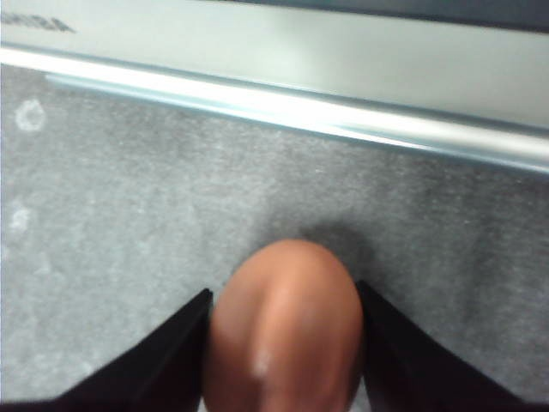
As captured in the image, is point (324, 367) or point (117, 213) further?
point (117, 213)

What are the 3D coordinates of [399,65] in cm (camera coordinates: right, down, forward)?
(2.6, -3.1, 8.7)

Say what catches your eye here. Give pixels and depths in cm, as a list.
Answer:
- egg [283,330]: 8.3 cm

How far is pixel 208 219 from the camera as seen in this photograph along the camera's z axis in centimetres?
14.2

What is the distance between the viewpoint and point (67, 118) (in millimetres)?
166

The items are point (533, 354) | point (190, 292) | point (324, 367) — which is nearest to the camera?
point (324, 367)

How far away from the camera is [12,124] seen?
0.563ft

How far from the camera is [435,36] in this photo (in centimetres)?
7.5

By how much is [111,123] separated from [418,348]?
14.1 centimetres

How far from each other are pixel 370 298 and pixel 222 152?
7.6 cm

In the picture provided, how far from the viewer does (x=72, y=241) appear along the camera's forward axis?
0.152 m

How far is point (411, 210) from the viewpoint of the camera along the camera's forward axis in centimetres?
12.7

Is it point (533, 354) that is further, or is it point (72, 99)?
point (72, 99)

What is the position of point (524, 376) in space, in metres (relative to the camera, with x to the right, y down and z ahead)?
(0.069, 0.049, 0.110)

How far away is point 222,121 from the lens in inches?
5.87

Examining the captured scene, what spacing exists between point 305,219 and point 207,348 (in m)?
0.057

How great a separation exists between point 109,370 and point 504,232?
11.3cm

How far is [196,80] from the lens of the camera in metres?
0.118
